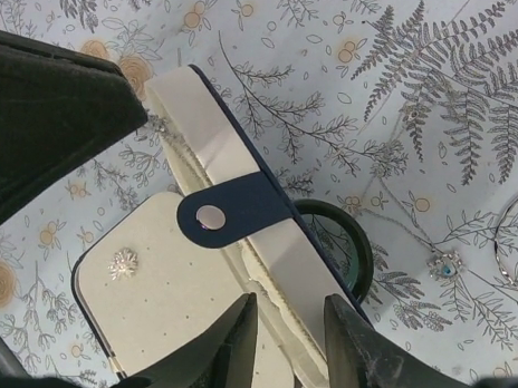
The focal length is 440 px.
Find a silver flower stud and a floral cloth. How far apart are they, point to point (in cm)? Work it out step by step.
Silver flower stud: at (124, 265), depth ≈ 28.3 cm
Floral cloth: at (406, 102), depth ≈ 26.4 cm
Gap in the image plane ≈ 20.5 cm
Depth gap = 28.3 - 26.4 = 1.9 cm
Distance = sqrt(gap in the image plane^2 + depth gap^2) = sqrt(20.5^2 + 1.9^2) = 20.6 cm
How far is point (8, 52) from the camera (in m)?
0.087
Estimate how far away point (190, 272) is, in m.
0.269
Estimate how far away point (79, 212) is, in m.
0.337
